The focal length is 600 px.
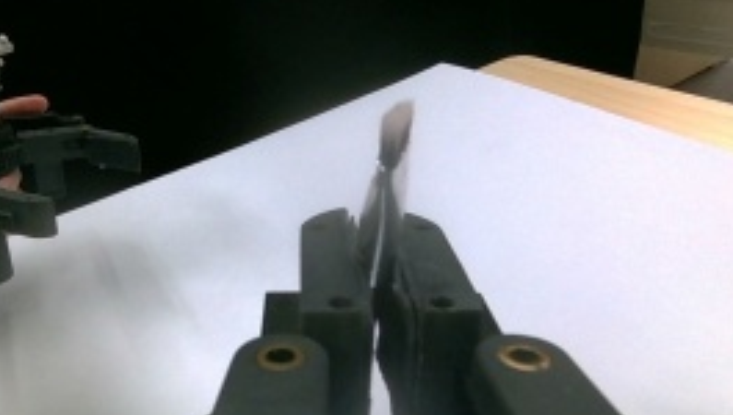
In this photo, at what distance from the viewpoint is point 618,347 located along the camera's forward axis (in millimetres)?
298

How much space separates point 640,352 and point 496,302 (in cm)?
7.6

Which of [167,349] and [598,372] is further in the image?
[167,349]

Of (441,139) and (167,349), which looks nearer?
(167,349)

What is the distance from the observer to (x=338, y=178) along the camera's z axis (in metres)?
0.503

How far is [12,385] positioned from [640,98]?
554 millimetres

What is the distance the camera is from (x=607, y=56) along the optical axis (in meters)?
1.350

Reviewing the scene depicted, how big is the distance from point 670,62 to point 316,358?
2.164 m

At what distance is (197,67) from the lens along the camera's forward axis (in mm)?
1110

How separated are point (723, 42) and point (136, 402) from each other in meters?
1.654

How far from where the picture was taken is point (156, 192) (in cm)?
56.2

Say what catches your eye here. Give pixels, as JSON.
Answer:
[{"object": "brush", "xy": [388, 170]}]

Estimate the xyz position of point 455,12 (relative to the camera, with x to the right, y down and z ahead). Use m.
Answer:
(0.184, -0.414, 1.308)

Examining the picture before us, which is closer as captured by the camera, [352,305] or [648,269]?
[352,305]

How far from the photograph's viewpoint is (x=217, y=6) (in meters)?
1.089

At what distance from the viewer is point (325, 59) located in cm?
121.1

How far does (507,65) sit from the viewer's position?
70.8 cm

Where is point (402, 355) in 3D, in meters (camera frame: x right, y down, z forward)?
(0.005, 0.021, 0.084)
